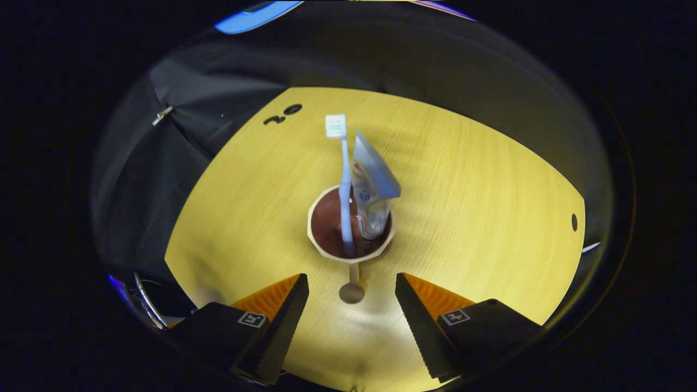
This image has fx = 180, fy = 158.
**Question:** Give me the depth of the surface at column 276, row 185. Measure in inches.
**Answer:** 12.1 inches

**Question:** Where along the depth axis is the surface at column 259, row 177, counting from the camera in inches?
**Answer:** 12.7 inches

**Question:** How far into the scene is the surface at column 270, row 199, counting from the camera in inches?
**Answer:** 11.8 inches

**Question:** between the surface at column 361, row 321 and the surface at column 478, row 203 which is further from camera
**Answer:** the surface at column 478, row 203

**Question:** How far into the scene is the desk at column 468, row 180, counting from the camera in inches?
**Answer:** 10.0 inches

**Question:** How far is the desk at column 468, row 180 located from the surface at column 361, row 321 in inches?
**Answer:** 12.4 inches

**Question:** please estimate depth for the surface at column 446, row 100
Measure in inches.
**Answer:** 11.1 inches

